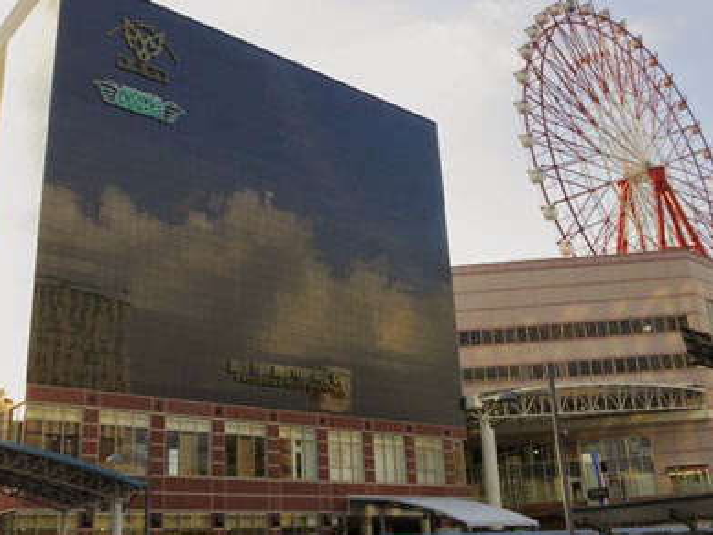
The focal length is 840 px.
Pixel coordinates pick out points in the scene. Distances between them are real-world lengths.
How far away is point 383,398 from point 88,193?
100ft

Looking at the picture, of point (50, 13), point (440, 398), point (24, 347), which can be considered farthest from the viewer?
point (440, 398)

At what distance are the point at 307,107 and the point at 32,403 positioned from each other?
37565 mm

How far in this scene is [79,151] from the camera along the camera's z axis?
61472 millimetres

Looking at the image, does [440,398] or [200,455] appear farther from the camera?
[440,398]

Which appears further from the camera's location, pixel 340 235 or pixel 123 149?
pixel 340 235

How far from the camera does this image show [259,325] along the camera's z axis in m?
67.5

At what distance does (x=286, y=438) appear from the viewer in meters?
66.1

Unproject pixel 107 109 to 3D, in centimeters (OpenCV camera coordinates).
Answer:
(-1895, -1206, 6419)

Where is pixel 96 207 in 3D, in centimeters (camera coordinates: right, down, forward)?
(-1879, -431, 6098)

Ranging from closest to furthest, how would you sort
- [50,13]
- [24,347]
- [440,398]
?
[24,347]
[50,13]
[440,398]

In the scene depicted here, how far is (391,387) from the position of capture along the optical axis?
7515cm

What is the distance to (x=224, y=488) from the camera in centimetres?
6098

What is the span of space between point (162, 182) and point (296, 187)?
13279 millimetres

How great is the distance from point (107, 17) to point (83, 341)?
26508mm

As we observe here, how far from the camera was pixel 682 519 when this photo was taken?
29945mm

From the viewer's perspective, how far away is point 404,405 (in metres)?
75.3

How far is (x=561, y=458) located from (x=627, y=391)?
4870cm

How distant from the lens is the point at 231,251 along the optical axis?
67.6 meters

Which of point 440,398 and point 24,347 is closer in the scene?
point 24,347

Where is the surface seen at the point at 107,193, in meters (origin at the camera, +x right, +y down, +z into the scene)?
(-18.30, -5.46, 62.00)

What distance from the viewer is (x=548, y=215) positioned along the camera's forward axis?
7875 centimetres

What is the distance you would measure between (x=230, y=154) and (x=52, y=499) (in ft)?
113
